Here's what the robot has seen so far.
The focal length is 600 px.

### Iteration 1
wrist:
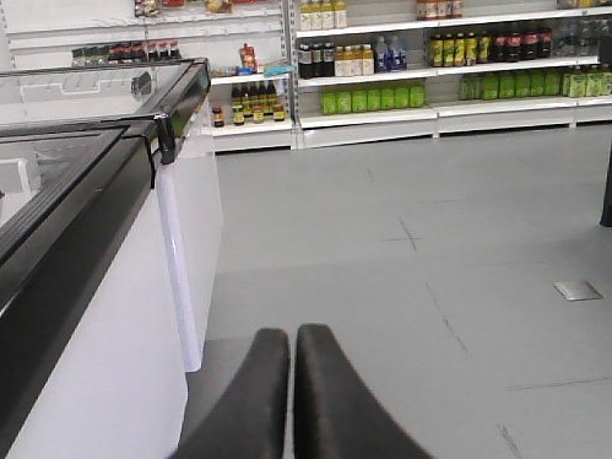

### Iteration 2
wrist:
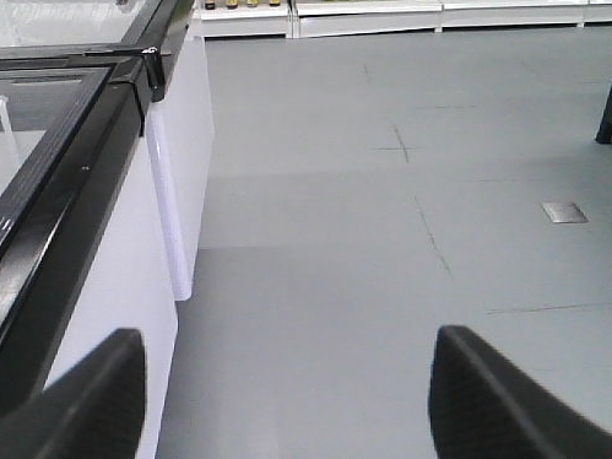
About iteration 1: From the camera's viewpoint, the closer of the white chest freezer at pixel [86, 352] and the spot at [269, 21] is the white chest freezer at pixel [86, 352].
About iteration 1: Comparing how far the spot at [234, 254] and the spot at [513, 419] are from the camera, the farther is the spot at [234, 254].
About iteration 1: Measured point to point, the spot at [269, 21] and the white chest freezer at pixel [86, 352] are twelve feet apart.
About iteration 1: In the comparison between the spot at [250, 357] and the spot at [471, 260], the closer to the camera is the spot at [250, 357].
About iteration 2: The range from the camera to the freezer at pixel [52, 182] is two feet.
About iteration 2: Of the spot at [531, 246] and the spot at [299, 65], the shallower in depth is the spot at [531, 246].
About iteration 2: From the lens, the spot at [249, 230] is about six feet away.
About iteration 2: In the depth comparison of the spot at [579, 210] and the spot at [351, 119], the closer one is the spot at [579, 210].
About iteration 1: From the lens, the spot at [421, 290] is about seven feet away.
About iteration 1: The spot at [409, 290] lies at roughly seven feet from the camera.
